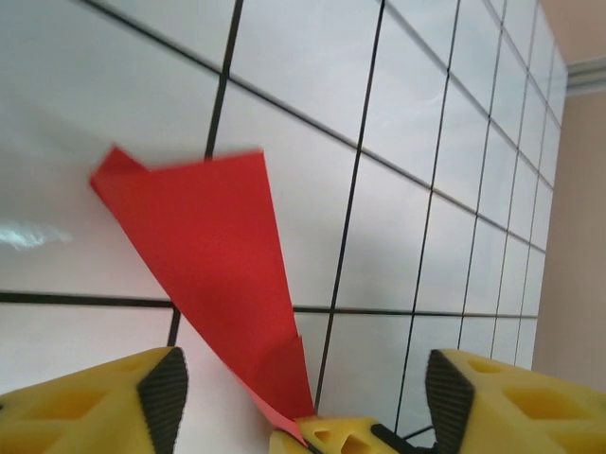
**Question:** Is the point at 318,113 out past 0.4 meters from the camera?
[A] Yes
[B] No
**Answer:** [B]

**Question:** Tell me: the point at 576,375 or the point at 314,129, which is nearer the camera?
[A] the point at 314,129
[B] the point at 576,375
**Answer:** [A]

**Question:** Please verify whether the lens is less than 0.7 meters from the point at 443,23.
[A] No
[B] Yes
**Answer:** [B]

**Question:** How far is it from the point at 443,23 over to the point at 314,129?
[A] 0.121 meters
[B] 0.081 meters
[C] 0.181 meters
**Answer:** [C]

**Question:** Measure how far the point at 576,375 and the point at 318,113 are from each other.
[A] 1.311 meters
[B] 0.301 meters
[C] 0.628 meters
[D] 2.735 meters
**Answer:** [C]

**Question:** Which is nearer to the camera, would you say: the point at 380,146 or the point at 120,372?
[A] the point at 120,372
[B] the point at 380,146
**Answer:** [A]

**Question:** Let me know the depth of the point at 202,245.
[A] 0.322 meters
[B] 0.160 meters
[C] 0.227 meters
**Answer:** [B]

